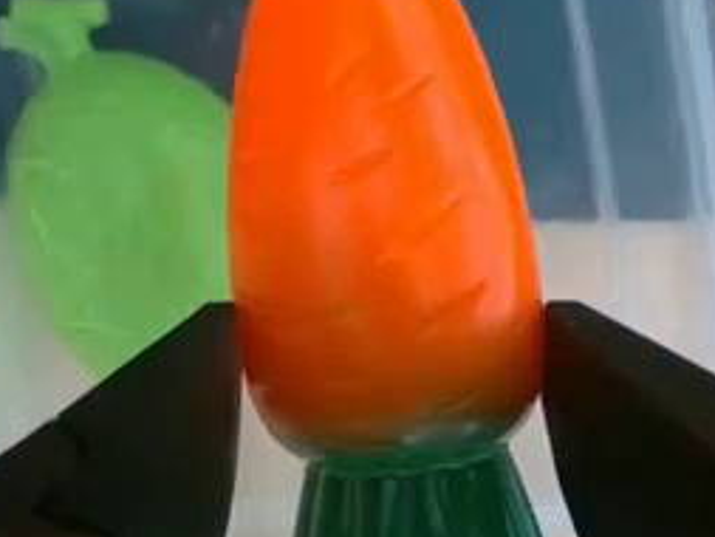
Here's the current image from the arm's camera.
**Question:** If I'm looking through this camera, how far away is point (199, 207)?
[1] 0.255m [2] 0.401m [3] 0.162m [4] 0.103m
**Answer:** 3

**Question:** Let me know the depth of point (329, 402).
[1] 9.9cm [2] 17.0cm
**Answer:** 1

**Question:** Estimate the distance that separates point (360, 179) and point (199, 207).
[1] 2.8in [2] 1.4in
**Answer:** 1

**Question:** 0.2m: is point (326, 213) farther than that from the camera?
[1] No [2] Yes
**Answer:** 1

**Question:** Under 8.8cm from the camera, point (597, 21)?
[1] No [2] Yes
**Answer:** 1

